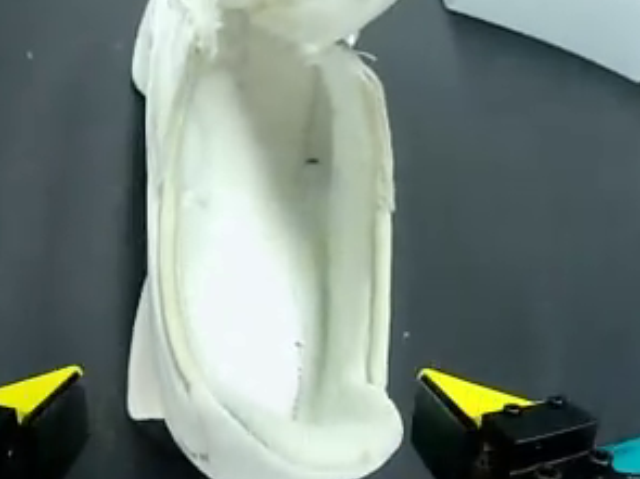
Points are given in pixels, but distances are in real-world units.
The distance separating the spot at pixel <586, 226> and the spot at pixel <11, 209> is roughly 36.9 cm.
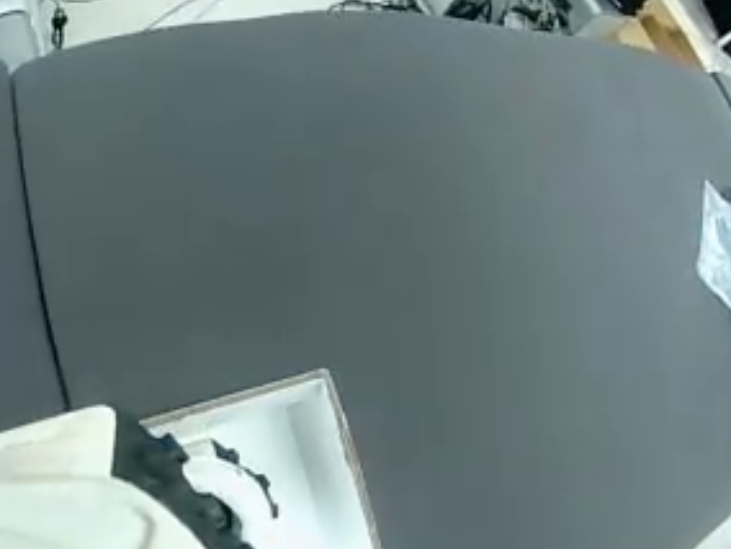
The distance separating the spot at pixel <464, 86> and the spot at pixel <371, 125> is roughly 14.2 cm.
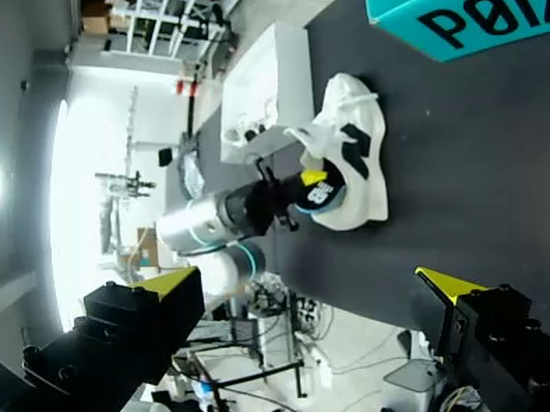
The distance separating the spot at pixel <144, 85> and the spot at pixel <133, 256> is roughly 279.4 cm.
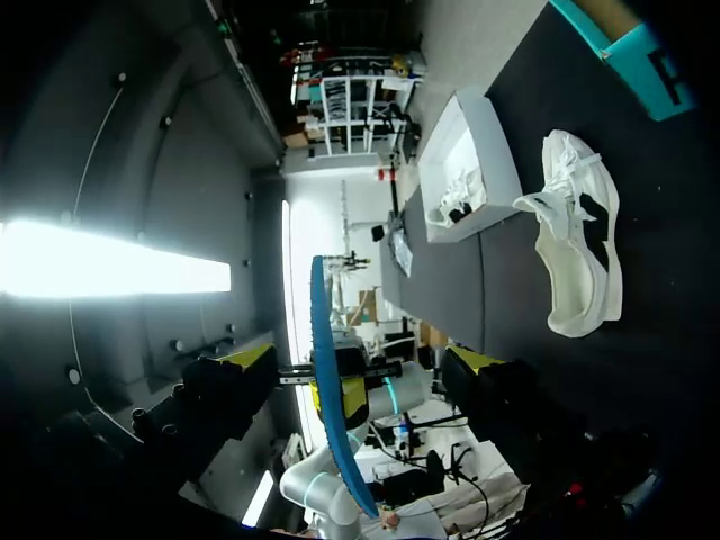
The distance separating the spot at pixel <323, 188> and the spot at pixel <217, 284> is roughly 340.2 cm.
